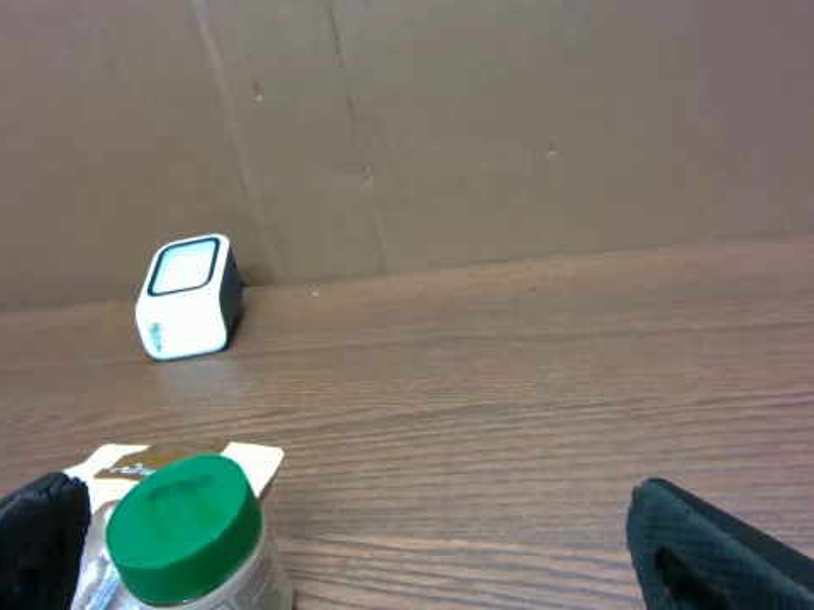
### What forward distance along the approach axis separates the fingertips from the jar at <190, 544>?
3.5 inches

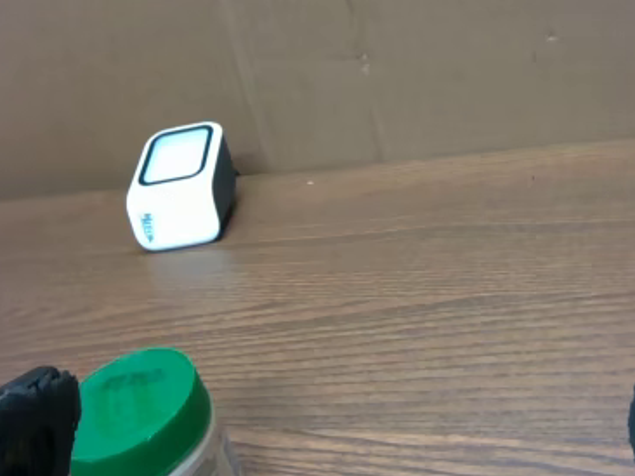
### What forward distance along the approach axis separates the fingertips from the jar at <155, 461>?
3.7 inches

